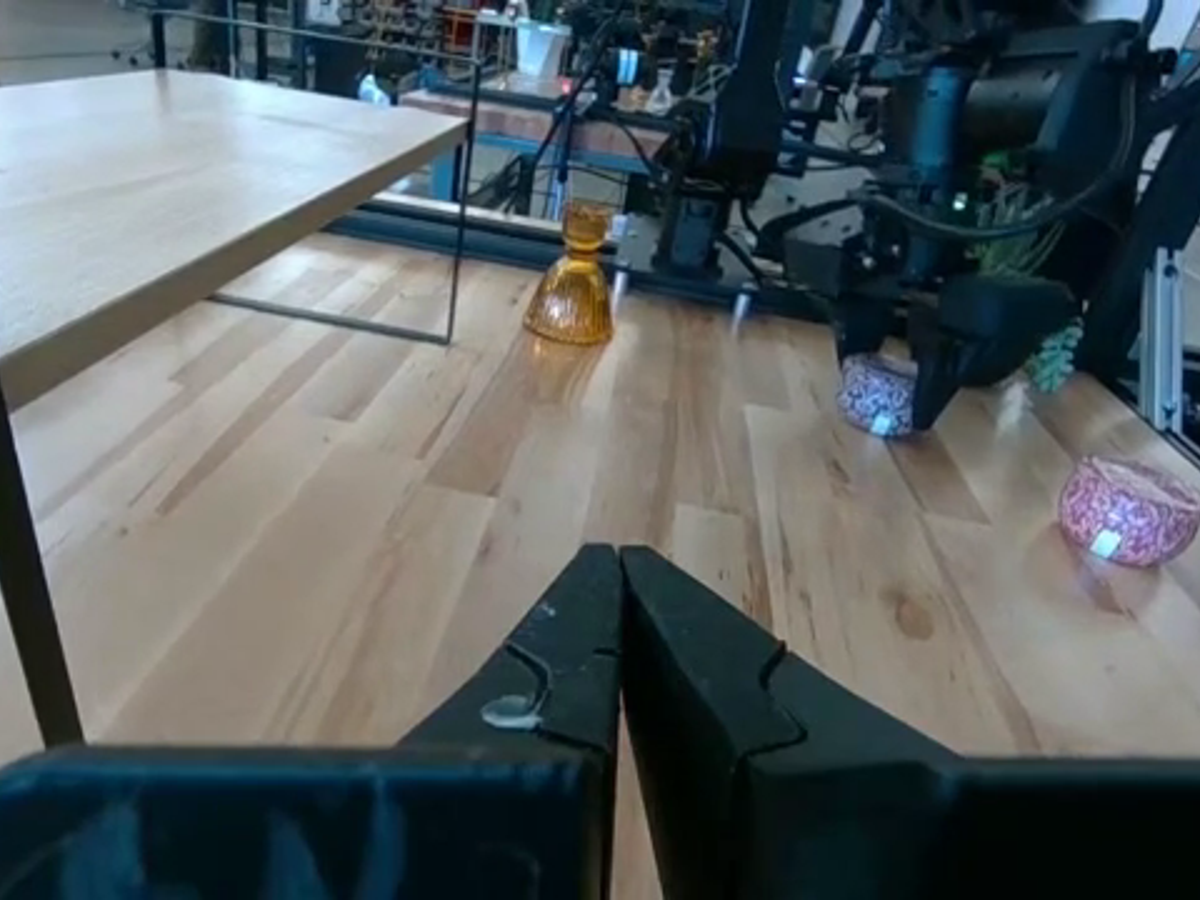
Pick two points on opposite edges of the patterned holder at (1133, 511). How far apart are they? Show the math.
True size ≈ 5.9 cm
Edges: (1106, 559), (1152, 468)
Size in pixels = √((1152 − 1106)² + (559 − 468)²) = 102 px
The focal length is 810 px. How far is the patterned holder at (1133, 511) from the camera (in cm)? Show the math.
Depth = focal length × true size ÷ size in pixels = 810 × 5.9 ÷ 102 = 46.9 cm
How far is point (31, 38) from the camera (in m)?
3.522
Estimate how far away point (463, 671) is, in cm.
32.2
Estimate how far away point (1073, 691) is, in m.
0.359
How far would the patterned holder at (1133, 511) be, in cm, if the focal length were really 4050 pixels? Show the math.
Depth = focal length × true size ÷ size in pixels = 4050 × 5.9 ÷ 102 = 234.3 cm
